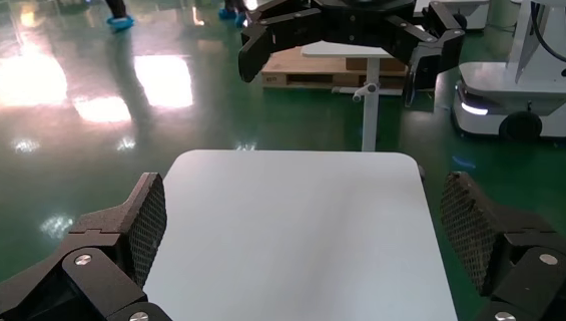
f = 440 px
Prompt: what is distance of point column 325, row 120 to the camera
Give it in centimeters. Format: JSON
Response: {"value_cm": 286.6}

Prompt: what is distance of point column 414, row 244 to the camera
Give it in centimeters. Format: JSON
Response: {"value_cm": 79.1}

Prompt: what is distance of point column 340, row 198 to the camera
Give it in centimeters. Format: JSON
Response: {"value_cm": 89.3}

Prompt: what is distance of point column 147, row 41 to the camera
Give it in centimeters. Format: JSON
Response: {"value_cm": 400.8}

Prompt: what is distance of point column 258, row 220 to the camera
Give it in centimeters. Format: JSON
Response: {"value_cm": 82.5}

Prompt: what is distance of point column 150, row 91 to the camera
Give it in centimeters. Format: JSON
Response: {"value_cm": 313.9}

